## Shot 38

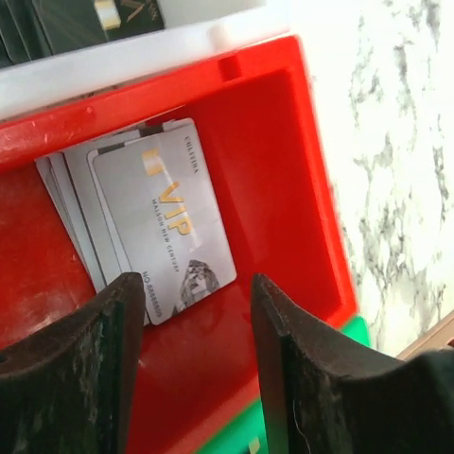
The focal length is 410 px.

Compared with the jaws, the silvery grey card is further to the left in the image.
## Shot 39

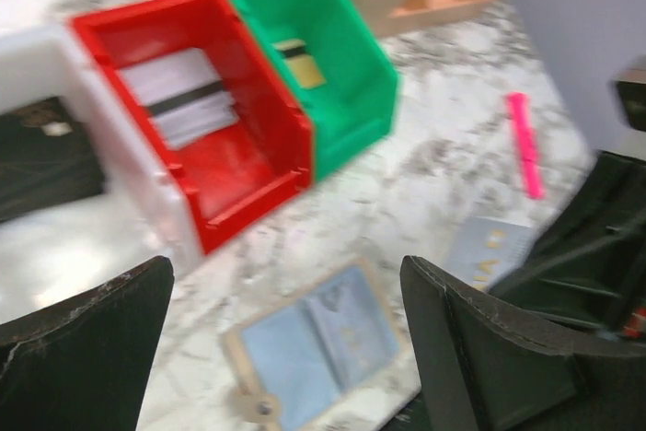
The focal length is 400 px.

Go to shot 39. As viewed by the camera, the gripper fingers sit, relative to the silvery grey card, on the left.
